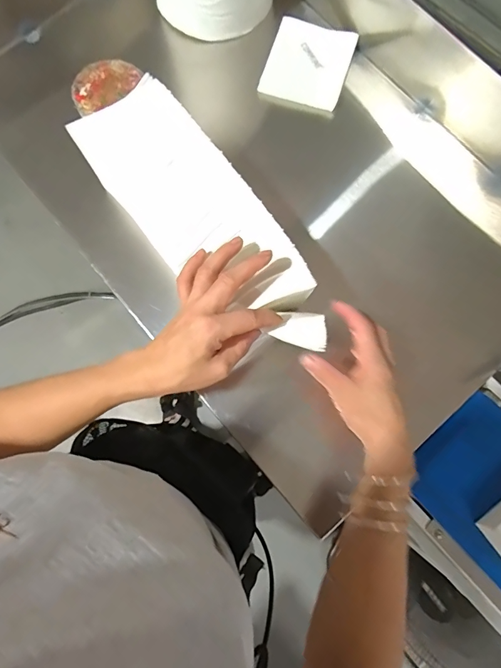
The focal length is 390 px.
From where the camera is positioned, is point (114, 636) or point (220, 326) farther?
point (220, 326)

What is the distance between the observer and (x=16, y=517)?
21.5 cm

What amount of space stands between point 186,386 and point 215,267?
111mm

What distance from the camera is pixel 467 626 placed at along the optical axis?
957 mm

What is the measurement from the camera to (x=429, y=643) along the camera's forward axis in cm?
102.6

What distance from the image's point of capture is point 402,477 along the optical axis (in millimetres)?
349

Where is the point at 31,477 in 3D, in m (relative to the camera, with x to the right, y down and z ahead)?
(-0.135, 0.088, 0.238)

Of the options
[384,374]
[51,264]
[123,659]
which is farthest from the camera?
[51,264]

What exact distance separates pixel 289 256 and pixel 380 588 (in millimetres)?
309

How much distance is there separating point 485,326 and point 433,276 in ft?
0.37

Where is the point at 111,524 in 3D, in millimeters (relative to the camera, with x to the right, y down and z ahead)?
(-86, 118, 239)

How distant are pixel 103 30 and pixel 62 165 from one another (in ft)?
0.87

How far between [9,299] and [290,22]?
1.31 meters

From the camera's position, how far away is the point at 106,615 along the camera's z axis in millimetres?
196

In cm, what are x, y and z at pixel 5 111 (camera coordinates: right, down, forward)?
(-41.5, -37.8, 65.6)

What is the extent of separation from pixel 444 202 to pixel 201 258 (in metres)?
0.45

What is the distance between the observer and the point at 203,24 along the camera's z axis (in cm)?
56.0

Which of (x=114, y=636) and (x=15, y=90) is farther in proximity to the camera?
(x=15, y=90)

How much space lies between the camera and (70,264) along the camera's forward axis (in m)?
1.41

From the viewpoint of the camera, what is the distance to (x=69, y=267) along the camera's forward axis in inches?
55.52

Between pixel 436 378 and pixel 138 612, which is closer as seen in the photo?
pixel 138 612

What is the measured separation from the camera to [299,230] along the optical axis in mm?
732

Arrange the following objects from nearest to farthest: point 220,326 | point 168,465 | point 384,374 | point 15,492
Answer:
point 15,492
point 220,326
point 384,374
point 168,465
